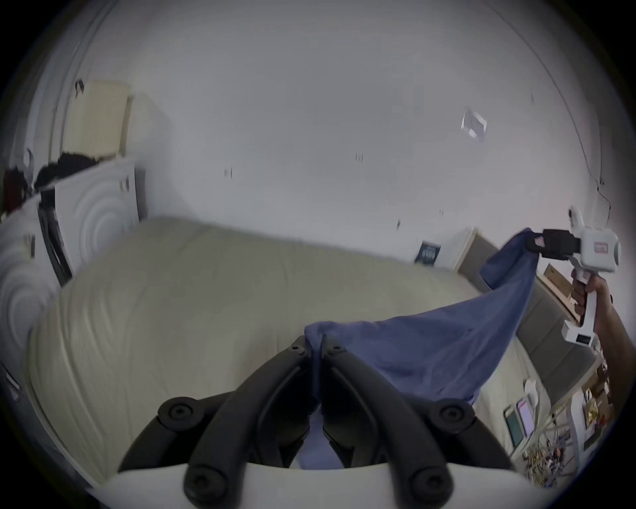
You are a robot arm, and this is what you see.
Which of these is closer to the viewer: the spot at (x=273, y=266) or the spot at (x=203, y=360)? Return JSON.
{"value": "spot at (x=203, y=360)"}
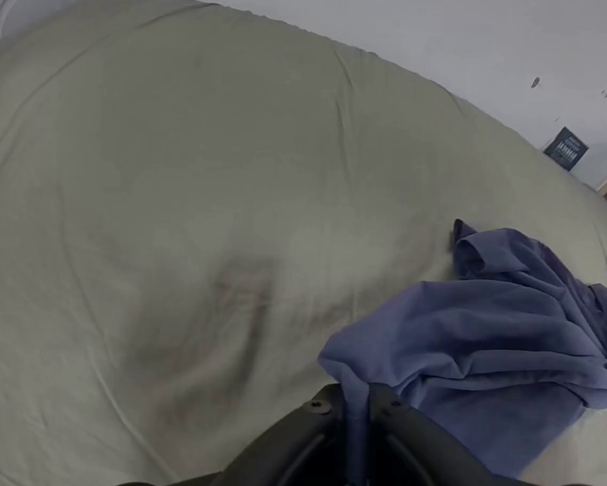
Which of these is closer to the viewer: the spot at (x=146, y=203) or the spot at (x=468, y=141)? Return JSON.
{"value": "spot at (x=146, y=203)"}
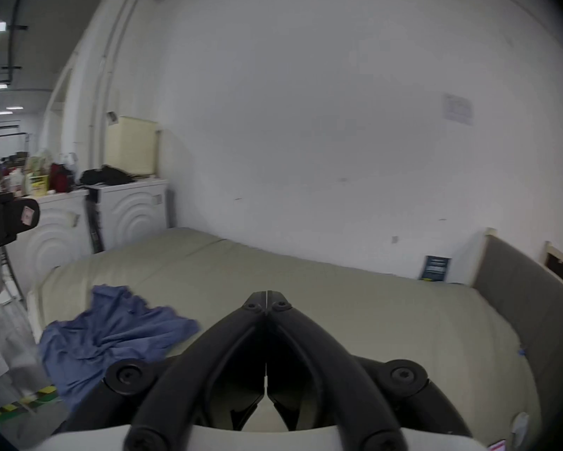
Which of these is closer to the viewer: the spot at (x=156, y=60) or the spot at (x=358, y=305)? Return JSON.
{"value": "spot at (x=358, y=305)"}
